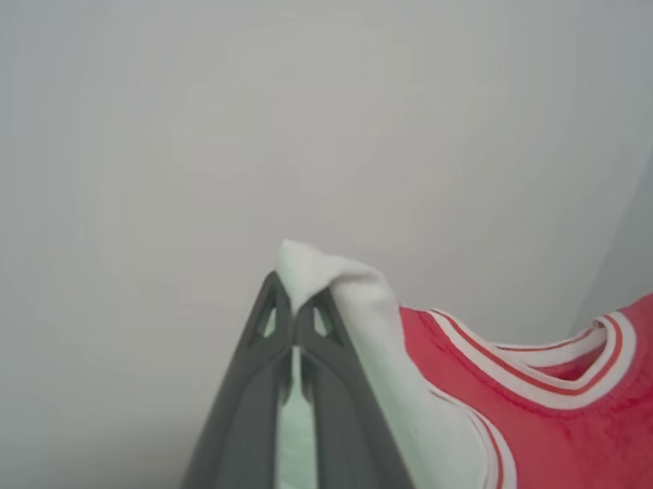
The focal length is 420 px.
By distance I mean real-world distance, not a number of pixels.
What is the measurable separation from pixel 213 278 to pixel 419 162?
0.902 feet

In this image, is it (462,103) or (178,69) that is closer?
(178,69)

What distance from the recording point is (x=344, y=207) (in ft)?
1.598

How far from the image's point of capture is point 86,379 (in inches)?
18.98

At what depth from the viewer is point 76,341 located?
0.456 m

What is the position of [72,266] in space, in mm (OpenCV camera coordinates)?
(-267, 23, 417)

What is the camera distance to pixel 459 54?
452 mm

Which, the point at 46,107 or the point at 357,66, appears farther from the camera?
the point at 357,66

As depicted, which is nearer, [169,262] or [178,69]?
[178,69]

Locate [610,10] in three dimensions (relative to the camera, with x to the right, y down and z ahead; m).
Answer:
(0.330, -0.273, 0.488)

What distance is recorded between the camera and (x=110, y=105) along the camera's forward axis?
366mm

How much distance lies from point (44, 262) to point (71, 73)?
19.3 centimetres

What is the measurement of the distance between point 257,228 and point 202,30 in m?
0.203

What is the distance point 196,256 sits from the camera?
0.456 meters

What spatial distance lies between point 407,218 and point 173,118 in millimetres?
293

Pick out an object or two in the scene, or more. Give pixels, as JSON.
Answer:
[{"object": "garment", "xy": [605, 445]}]

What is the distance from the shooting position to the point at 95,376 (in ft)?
1.586

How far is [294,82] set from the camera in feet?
1.345
